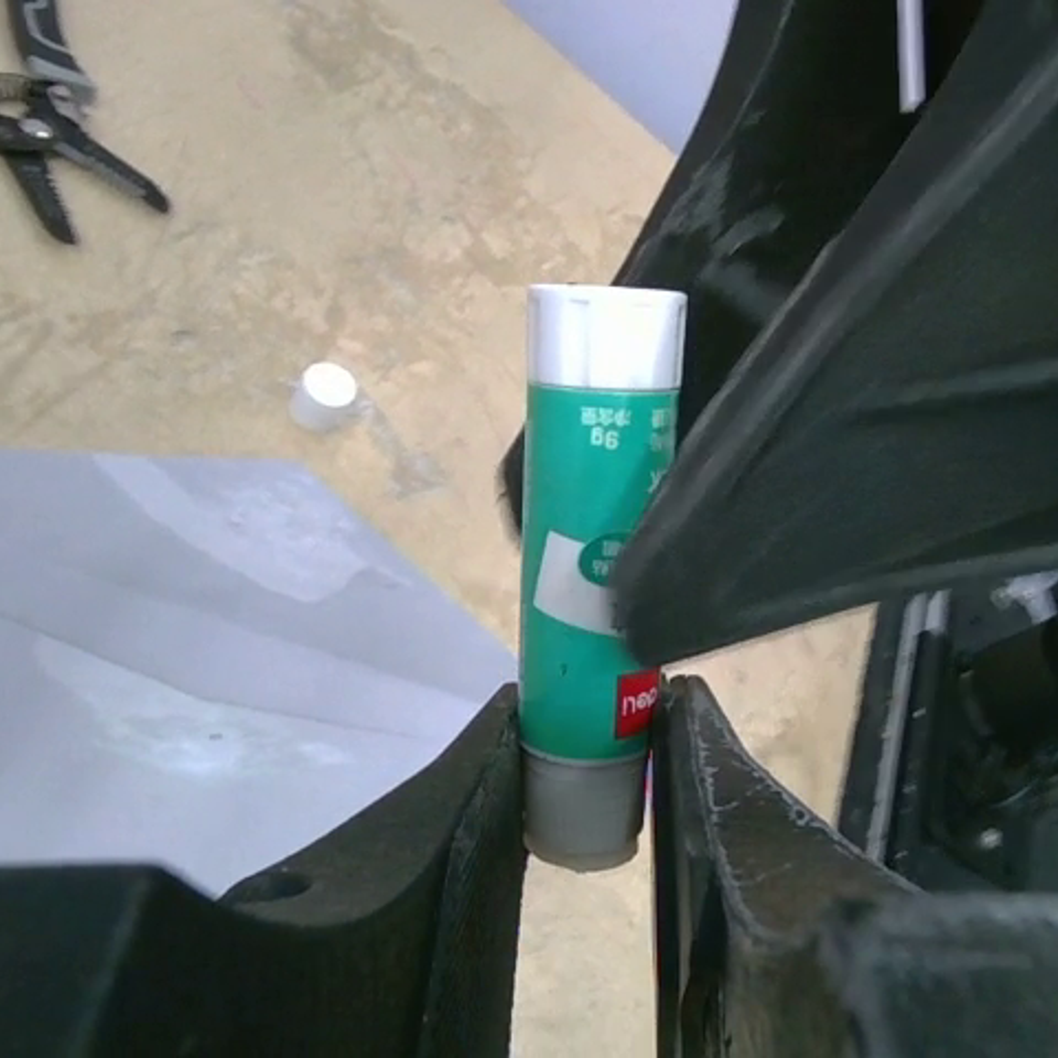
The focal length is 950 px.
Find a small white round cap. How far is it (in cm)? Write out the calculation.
Pixel: (322, 406)
Opposite edges: (314, 431), (336, 364)
Size in the image = √((336 - 314)² + (431 - 364)²) = 71 px
Actual size ≈ 2.7 cm
Depth = focal length · actual size / size in the image = 950 · 2.7 / 71 = 36.1 cm
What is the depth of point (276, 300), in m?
0.39
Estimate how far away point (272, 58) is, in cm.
45.4
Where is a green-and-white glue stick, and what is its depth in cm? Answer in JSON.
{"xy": [600, 329], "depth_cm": 11.0}
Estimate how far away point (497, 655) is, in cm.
37.0
